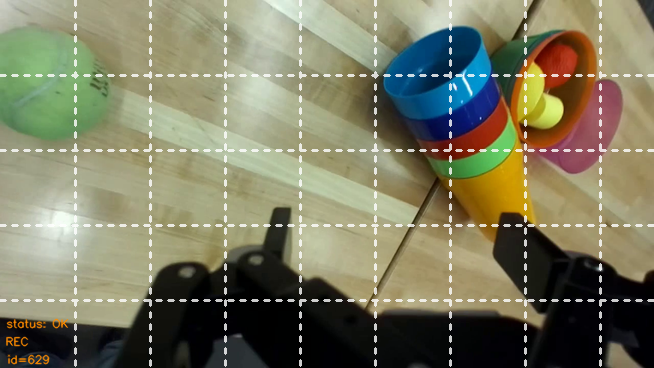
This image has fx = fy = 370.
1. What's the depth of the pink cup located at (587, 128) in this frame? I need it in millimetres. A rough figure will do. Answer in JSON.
{"value_mm": 495}
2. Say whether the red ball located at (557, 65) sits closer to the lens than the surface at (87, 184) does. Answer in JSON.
{"value": false}
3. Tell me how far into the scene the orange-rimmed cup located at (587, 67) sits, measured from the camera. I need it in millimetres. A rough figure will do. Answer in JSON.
{"value_mm": 399}
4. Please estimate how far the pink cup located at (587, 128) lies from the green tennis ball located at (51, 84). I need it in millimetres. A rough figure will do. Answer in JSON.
{"value_mm": 573}
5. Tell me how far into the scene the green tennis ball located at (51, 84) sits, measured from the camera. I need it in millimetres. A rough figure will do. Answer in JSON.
{"value_mm": 203}
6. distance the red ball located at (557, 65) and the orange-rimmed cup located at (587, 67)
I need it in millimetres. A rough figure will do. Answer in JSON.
{"value_mm": 39}
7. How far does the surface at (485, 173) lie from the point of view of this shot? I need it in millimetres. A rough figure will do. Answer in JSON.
{"value_mm": 351}
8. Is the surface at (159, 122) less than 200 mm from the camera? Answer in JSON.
{"value": false}
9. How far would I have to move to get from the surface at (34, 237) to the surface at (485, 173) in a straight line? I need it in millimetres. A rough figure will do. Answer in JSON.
{"value_mm": 377}
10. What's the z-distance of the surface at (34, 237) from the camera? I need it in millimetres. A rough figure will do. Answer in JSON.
{"value_mm": 281}
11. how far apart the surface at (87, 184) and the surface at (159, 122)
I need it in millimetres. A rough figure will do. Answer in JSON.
{"value_mm": 71}
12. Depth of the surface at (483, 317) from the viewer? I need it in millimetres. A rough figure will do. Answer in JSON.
{"value_mm": 94}
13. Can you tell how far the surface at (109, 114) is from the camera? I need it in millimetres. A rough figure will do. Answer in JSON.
{"value_mm": 273}
